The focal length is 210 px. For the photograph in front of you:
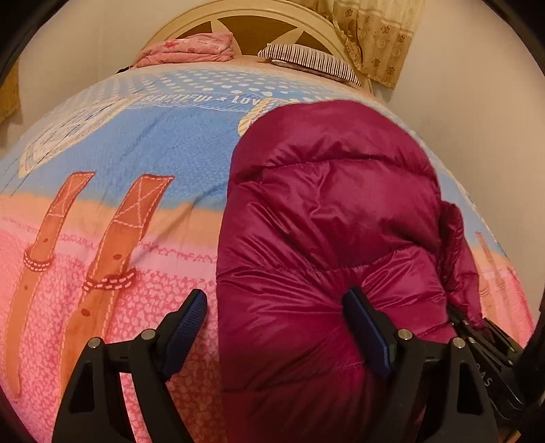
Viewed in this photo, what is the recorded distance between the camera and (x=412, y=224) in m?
0.11

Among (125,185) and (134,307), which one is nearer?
(134,307)

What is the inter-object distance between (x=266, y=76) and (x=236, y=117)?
490 mm

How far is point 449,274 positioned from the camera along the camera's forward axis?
0.12 m

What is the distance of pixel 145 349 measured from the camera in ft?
0.19

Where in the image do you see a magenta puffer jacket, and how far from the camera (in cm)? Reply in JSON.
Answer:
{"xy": [334, 239], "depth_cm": 10.9}

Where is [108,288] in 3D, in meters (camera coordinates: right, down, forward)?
(-0.123, 0.040, 0.116)

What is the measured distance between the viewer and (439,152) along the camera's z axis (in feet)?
4.02

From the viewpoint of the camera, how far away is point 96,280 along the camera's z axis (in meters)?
0.12

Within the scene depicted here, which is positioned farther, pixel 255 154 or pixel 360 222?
pixel 255 154

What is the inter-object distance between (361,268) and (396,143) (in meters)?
0.09

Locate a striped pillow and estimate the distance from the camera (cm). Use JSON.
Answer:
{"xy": [307, 58], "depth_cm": 89.5}

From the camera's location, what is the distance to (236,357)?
0.09m

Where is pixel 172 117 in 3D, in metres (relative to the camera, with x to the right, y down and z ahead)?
(-0.170, -0.196, 0.281)

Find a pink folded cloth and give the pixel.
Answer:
[191, 48]

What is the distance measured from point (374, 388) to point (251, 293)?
76 mm

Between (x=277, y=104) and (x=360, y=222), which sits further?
(x=277, y=104)

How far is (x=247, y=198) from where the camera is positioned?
0.13 meters

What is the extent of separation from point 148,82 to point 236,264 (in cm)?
71.6

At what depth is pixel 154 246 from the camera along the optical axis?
0.15 meters
